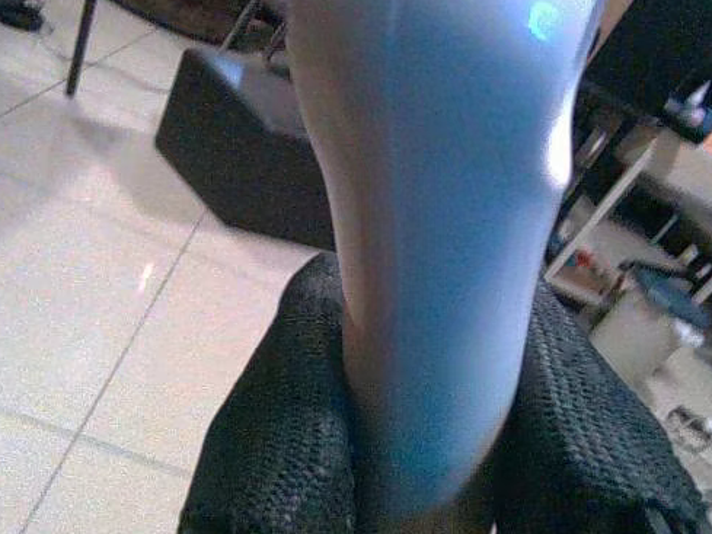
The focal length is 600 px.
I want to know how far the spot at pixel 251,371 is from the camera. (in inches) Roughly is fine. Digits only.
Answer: 3
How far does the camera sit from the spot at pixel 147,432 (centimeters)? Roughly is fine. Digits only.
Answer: 89
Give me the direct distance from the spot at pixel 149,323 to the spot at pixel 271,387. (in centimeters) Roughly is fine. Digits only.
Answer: 104
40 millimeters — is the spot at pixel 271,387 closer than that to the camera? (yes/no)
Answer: No
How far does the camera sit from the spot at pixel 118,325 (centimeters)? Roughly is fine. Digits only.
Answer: 101
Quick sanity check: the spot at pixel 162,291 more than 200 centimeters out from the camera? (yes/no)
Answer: No
